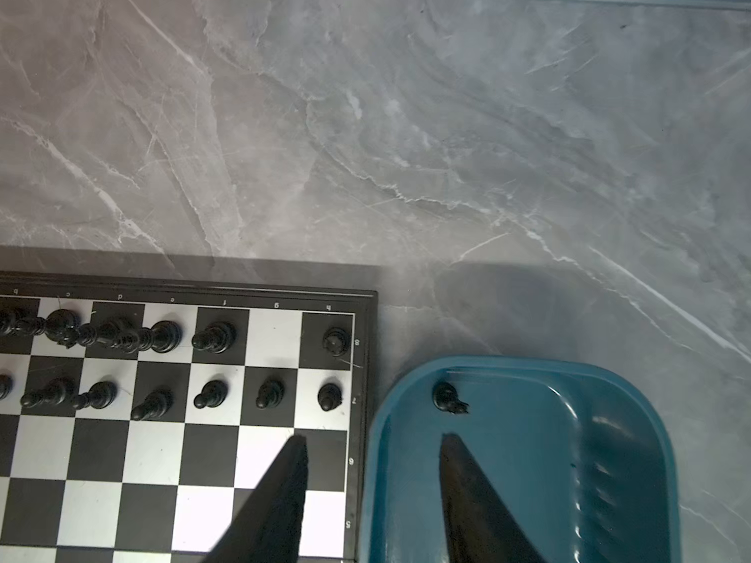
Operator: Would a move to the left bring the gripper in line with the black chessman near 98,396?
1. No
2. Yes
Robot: 2
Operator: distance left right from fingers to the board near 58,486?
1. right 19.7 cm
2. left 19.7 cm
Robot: 2
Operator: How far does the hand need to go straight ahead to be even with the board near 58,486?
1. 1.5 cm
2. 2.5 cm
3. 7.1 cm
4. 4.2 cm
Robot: 3
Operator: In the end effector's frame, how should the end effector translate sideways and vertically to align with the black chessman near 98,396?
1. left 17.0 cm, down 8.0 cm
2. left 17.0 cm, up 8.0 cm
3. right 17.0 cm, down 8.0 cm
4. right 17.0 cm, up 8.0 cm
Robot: 1
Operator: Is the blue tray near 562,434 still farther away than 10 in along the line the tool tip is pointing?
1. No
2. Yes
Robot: 1
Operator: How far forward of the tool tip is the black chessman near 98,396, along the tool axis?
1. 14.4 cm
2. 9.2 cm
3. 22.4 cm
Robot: 2
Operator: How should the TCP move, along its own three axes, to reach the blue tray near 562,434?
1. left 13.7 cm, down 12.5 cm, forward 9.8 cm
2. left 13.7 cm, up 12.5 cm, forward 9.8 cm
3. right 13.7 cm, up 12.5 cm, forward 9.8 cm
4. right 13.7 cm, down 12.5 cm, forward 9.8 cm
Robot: 4
